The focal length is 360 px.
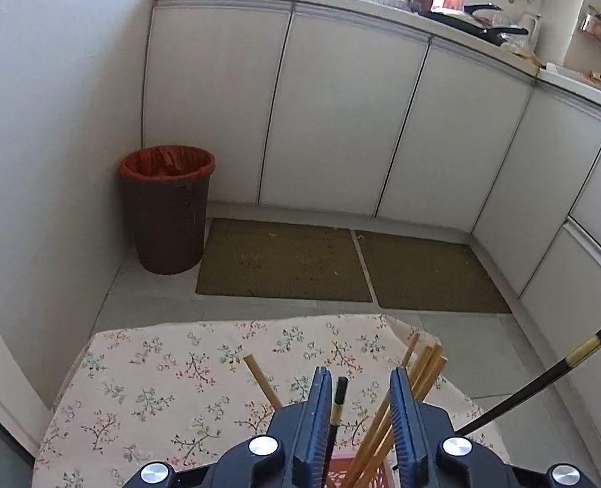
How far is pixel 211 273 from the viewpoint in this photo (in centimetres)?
99.8

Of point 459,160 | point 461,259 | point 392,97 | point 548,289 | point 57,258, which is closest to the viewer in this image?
point 57,258

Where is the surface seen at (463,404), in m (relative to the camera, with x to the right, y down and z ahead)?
(0.230, 0.229, 0.437)

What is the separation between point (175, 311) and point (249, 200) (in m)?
0.464

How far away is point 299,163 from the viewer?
3.646 feet

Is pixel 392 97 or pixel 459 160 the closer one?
pixel 392 97

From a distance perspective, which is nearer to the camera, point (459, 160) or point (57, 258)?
point (57, 258)

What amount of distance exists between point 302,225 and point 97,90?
32.52 inches

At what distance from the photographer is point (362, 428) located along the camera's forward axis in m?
0.396

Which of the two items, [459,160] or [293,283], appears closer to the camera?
[293,283]

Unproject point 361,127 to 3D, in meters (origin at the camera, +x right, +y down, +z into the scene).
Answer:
(0.176, -0.359, 1.045)

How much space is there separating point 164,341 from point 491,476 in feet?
1.551

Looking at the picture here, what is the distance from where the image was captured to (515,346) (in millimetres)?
909

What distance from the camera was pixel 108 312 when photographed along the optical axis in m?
0.827

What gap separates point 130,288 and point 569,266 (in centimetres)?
120.4

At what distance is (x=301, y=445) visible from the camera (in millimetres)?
78

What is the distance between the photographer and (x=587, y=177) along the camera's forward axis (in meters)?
0.716

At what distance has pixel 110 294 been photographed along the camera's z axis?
88.0cm

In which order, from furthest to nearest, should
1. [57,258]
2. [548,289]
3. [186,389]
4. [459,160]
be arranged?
1. [459,160]
2. [548,289]
3. [57,258]
4. [186,389]

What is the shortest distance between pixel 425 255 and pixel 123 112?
1.092 metres

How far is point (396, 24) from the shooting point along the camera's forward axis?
858mm

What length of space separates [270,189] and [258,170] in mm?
80

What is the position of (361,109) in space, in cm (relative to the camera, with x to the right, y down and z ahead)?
(16.9, -40.8, 101.2)
